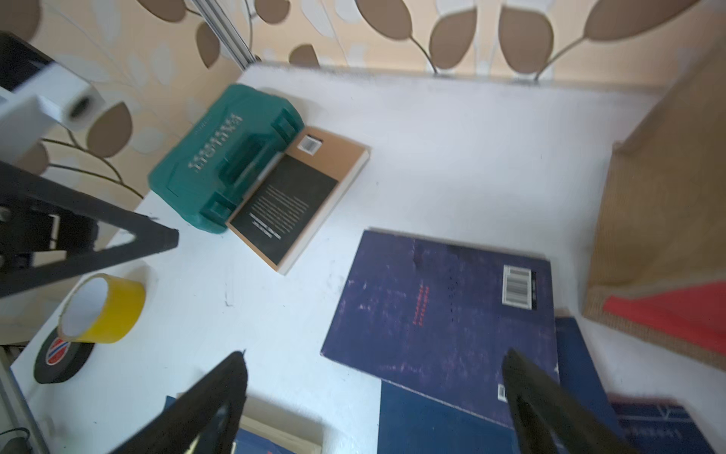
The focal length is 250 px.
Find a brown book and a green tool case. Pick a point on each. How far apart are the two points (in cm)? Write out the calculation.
Brown book: pixel (278, 218), depth: about 38.9 cm
Green tool case: pixel (210, 169), depth: about 43.1 cm
Offset in the image plane: about 15.3 cm
Depth offset = 43.1 - 38.9 = 4.2 cm
Distance = sqrt(offset in the image plane^2 + depth offset^2) = sqrt(15.3^2 + 4.2^2) = 15.9 cm
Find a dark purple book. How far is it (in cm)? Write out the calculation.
Location: (437, 306)
Edges: (428, 397), (481, 250)
Size in the image = sqrt((481 - 428)^2 + (397 - 250)^2) = 156 px
Actual size: about 15.1 cm
Distance = focal length * actual size / size in the image = 250 * 15.1 / 156 = 24.2 cm
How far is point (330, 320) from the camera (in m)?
0.315
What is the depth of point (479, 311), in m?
0.255
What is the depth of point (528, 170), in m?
0.327
